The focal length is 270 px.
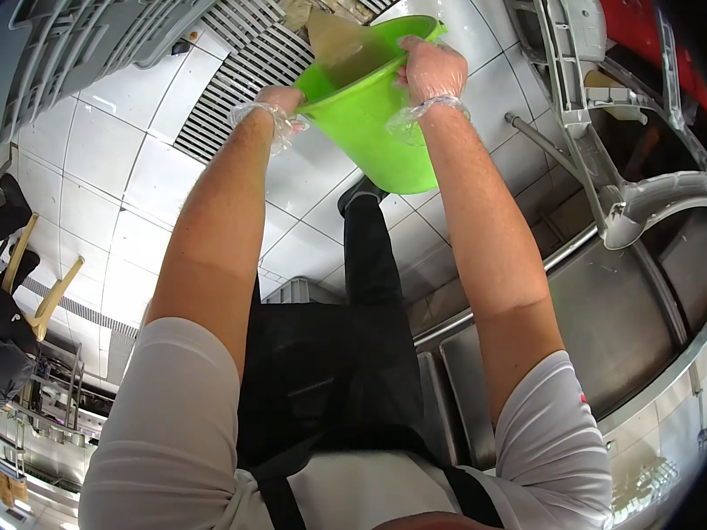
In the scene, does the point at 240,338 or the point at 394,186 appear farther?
the point at 394,186

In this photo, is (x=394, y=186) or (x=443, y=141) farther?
(x=394, y=186)

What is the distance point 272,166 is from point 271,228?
0.840ft

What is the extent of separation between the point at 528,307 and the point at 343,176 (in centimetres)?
69.6

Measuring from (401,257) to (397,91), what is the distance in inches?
38.58

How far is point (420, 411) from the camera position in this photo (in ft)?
1.540

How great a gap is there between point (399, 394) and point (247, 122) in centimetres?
49.2

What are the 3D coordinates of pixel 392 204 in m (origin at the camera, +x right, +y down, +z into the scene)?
(0.142, -0.214, 0.948)

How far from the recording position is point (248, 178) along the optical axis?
0.243m

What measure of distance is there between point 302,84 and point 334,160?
324 mm

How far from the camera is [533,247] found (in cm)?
23.0

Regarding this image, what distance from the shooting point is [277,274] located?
112.8 cm

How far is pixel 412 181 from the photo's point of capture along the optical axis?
1.552 feet

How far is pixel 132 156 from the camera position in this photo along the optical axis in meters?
0.574

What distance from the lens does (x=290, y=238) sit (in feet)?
3.273

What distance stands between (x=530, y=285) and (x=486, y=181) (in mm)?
108

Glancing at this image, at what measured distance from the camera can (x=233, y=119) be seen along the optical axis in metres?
0.300

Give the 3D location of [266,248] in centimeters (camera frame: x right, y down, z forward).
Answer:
(-33.4, -6.6, 101.6)

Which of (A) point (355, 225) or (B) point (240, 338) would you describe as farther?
(A) point (355, 225)

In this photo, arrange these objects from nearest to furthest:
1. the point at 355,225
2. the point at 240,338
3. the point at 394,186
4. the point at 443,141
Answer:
the point at 240,338
the point at 443,141
the point at 394,186
the point at 355,225

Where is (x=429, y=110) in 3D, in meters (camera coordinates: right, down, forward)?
(0.082, -0.160, 0.244)

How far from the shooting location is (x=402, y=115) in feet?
0.817

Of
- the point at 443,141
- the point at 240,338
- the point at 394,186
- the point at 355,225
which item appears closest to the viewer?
the point at 240,338
